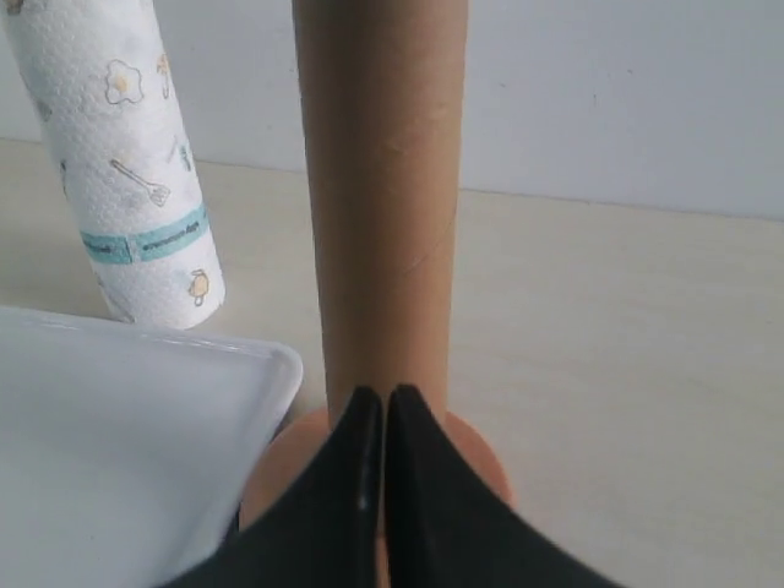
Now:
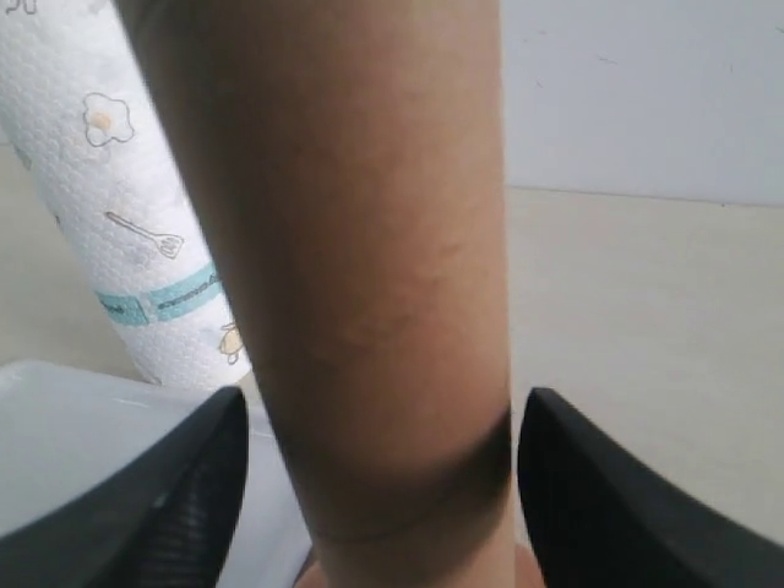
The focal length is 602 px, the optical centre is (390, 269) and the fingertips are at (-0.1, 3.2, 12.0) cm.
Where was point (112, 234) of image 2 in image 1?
[113, 180]
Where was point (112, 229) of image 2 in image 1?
[113, 176]
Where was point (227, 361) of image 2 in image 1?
[194, 303]
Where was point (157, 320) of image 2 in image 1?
[140, 260]
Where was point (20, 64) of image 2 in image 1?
[62, 31]
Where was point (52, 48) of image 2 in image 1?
[90, 20]
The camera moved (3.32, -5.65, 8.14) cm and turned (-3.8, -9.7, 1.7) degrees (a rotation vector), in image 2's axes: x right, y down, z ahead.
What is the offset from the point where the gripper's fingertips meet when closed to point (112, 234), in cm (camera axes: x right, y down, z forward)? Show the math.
Match in image 1: (113, 180)
Lens distortion: small
Corrected for the turn = (113, 180) rotated by (3.8, 9.7, -1.7) degrees = (223, 152)
Parallax in x = 223 - 112 = 111 px
Pixels from centre = 223 - 390 = -167 px
Depth = (focal length · move right - pixels from centre · move ahead) / parallax = (602 · 3.32 - (-167) · 8.14) / 111 = (1998.64 - (-1359.38)) / 111 = 3358.02 / 111 = 30.3 cm
Right of the camera = (x - centre x) · depth / focal length = (112 - 390) · 30.3 / 602 = -14.0 cm
Down from the camera = (y - centre y) · depth / focal length = (234 - 269) · 30.3 / 602 = -1.8 cm
From the fingertips = (right, down, depth) - fingertips = (-14.0, -1.8, 30.3) - (-0.1, 3.2, 12.0) = (-13.9, -5.0, 18.3) cm
Between the fingers? no
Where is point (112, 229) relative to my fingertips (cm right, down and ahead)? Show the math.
Match in image 1: (113, 176)
Lens distortion: small
Corrected for the turn = (113, 176) rotated by (3.8, 9.7, -1.7) degrees = (223, 148)
Parallax in x = 223 - 112 = 111 px
Pixels from centre = 223 - 390 = -167 px
Depth = (focal length · move right - pixels from centre · move ahead) / parallax = (602 · 3.32 - (-167) · 8.14) / 111 = (1998.64 - (-1359.38)) / 111 = 3358.02 / 111 = 30.3 cm
Right of the camera = (x - centre x) · depth / focal length = (112 - 390) · 30.3 / 602 = -14.0 cm
Down from the camera = (y - centre y) · depth / focal length = (229 - 269) · 30.3 / 602 = -2.0 cm
From the fingertips = (right, down, depth) - fingertips = (-14.0, -2.0, 30.3) - (-0.1, 3.2, 12.0) = (-13.9, -5.2, 18.3) cm
Between the fingers? no
